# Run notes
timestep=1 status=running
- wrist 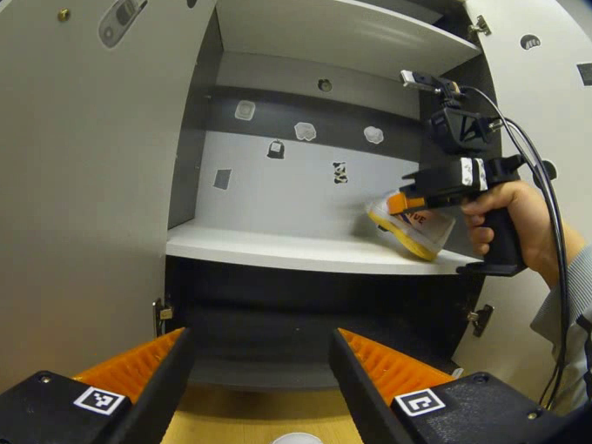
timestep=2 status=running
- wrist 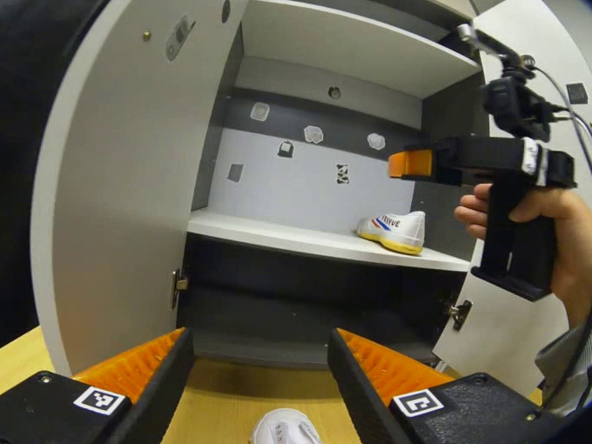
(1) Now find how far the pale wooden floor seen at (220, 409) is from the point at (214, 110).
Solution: around 0.57 meters
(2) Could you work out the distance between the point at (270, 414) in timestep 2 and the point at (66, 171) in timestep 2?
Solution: around 0.45 meters
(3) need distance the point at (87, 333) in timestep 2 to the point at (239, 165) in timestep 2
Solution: around 0.54 meters
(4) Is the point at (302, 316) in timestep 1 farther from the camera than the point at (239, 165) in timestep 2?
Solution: no
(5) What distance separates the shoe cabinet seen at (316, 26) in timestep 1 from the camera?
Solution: around 0.40 meters
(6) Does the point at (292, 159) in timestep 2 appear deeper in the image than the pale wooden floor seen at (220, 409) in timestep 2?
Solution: yes
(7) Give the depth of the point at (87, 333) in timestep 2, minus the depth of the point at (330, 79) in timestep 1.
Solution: -0.45 meters
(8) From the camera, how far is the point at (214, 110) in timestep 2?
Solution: around 0.43 meters
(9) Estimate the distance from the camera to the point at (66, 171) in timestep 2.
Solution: around 0.09 meters
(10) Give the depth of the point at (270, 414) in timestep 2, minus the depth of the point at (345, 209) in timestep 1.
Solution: -0.28 meters
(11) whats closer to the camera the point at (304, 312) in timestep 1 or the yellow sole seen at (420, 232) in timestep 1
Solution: the yellow sole seen at (420, 232) in timestep 1
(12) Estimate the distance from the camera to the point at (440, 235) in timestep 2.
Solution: around 0.54 meters
